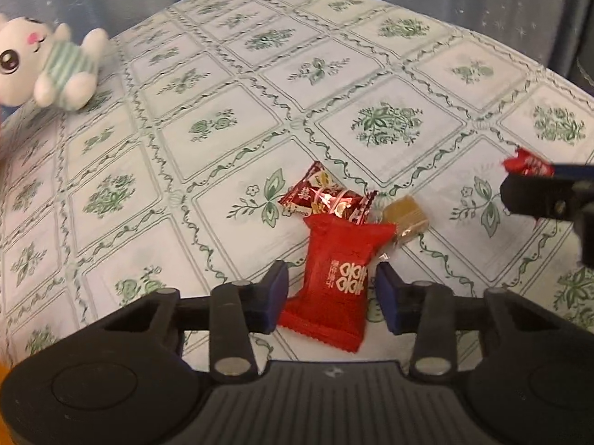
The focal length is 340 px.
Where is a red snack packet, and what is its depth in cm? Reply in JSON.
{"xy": [328, 310], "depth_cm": 15.1}
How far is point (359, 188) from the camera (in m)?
0.208
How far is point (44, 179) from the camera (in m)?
0.248
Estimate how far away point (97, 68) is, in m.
0.315
